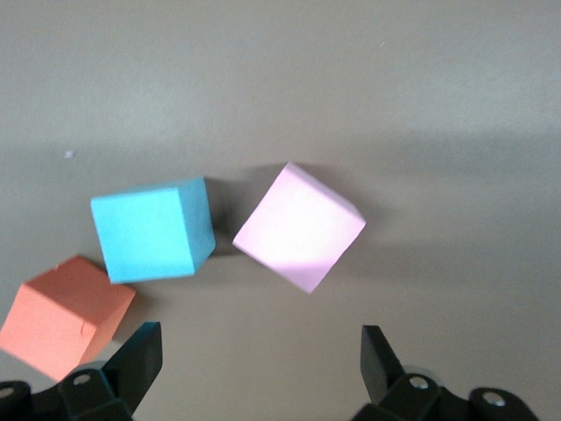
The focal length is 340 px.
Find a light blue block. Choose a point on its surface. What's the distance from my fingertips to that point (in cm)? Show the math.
Where the fingertips would meet: at (261, 342), depth: about 16.4 cm
Light blue block: at (150, 230), depth: about 22.4 cm
Forward = object depth - fingertip depth = 22.4 - 16.4 = 6.0 cm
Right of the fingertips: about -7.7 cm
Down from the fingertips: about -5.2 cm
Total distance = sqrt(forward^2 + right^2 + down^2) = sqrt(6.0^2 + (-7.7)^2 + (-5.2)^2) = 11.1 cm
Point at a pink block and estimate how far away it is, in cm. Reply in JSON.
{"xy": [301, 226], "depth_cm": 21.4}
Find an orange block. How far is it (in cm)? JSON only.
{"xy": [62, 314], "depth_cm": 24.4}
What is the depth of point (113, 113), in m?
0.27
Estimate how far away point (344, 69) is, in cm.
24.7
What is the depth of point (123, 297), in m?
0.29
